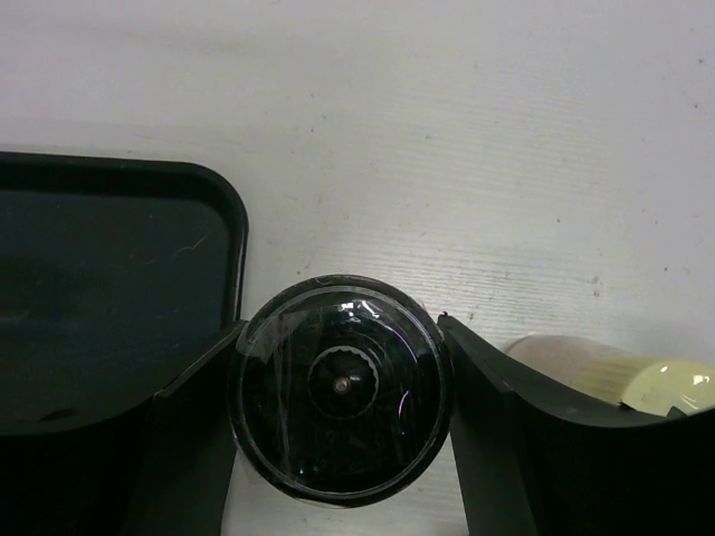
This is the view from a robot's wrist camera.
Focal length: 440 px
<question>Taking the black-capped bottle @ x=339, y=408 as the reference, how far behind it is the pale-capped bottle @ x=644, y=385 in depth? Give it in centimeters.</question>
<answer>2.8 centimetres</answer>
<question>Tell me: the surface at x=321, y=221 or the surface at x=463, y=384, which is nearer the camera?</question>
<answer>the surface at x=463, y=384</answer>
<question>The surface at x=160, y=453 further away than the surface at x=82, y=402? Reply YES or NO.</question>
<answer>NO</answer>
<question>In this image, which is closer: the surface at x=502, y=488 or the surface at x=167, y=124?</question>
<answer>the surface at x=502, y=488</answer>
